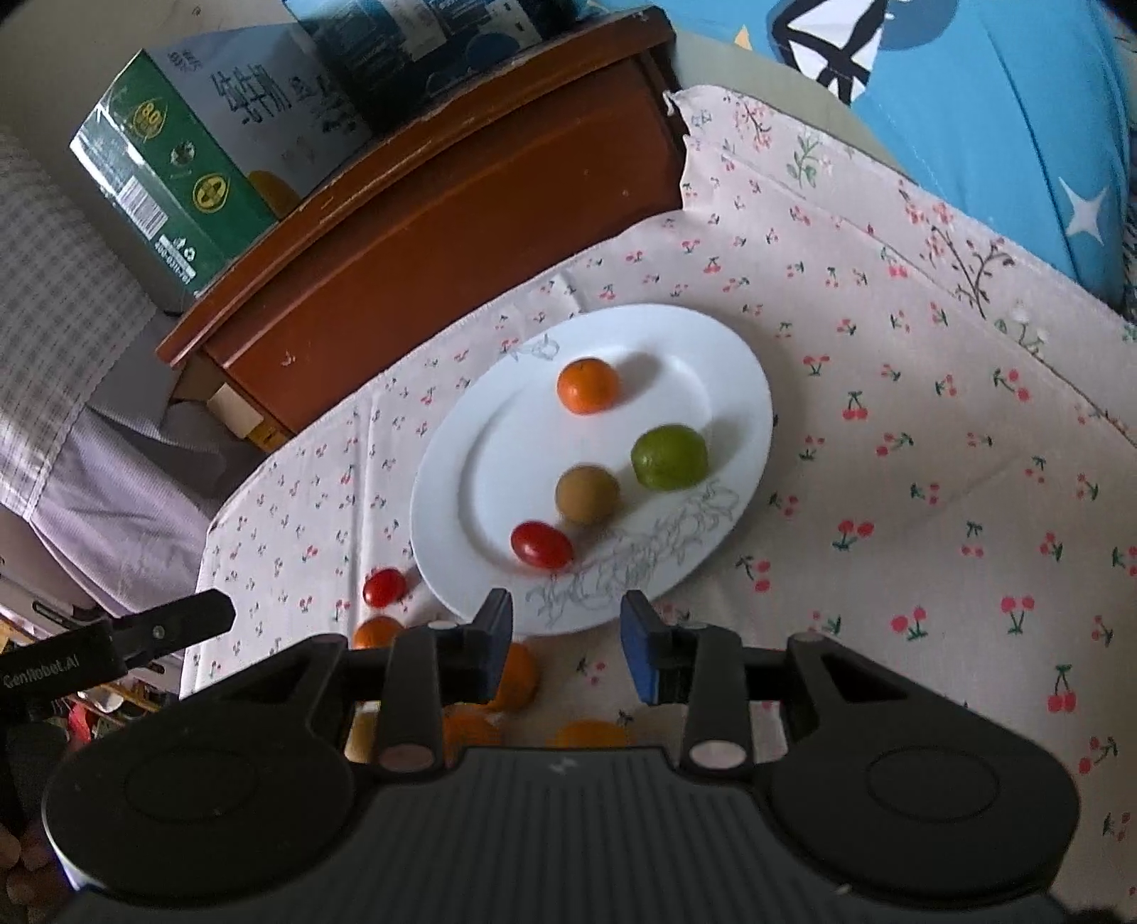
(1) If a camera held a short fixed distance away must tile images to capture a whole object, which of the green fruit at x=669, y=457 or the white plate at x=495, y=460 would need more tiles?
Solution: the white plate
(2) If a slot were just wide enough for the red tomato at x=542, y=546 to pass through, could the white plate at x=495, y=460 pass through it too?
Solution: no
